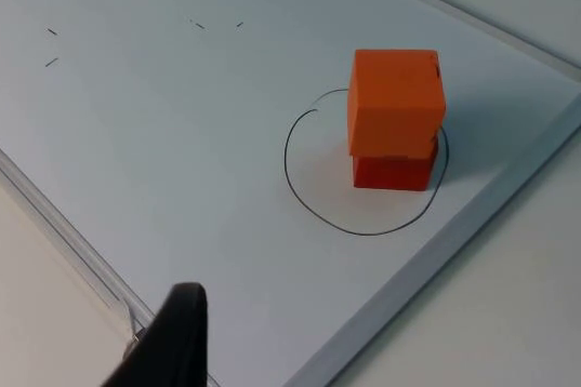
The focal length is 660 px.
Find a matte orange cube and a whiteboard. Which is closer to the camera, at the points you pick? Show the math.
Matte orange cube: pixel (397, 105), depth ≈ 38.9 cm
Whiteboard: pixel (137, 40), depth ≈ 59.6 cm
Depths: 38.9 < 59.6
Closer to the camera: matte orange cube
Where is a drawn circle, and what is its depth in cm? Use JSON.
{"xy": [317, 162], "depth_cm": 49.1}
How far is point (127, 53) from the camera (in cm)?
58.5
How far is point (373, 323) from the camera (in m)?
0.409
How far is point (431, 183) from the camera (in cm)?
47.3
